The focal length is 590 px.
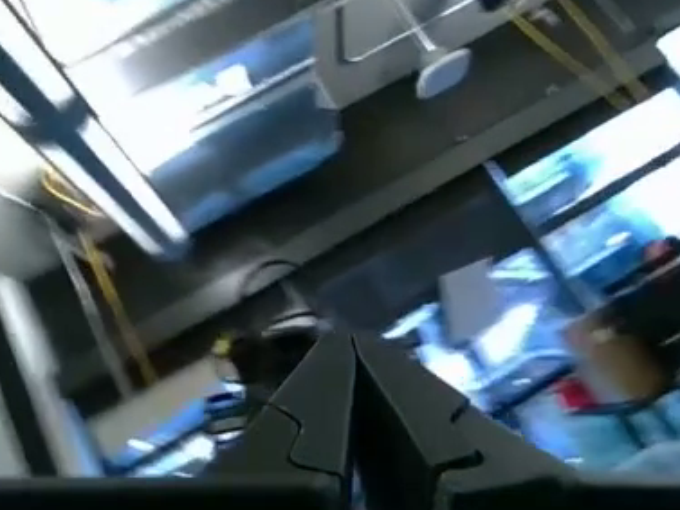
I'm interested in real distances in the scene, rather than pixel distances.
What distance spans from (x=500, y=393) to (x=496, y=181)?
1342 mm

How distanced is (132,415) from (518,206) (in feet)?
9.22

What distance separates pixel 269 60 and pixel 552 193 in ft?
6.67

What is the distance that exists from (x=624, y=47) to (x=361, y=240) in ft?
7.08

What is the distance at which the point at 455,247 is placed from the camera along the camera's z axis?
12.404 feet

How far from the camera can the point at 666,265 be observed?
2.32 meters

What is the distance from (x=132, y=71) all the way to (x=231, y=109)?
2.254 feet

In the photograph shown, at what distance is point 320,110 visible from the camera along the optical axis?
3.41 m

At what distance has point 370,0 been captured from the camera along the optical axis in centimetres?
307.5

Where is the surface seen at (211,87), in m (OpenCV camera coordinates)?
(-0.612, -0.798, 2.743)

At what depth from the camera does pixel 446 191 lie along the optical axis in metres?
3.87

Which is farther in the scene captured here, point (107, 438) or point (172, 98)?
point (107, 438)

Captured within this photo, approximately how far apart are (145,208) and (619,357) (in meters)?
2.00

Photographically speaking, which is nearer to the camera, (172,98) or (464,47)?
(172,98)

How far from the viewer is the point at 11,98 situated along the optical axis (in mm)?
1557

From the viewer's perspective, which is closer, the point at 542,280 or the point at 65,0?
the point at 65,0

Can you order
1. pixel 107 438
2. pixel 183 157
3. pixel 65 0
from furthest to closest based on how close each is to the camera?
pixel 107 438 > pixel 183 157 > pixel 65 0

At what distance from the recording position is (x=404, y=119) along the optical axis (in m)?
4.00

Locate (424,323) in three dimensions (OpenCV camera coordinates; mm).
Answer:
(519, 425, 3670)

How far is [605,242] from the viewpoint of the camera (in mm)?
3726

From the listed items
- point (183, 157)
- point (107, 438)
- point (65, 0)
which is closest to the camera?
point (65, 0)

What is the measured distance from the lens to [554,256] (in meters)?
3.72

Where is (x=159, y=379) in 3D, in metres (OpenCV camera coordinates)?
(-1.170, 0.806, 3.713)
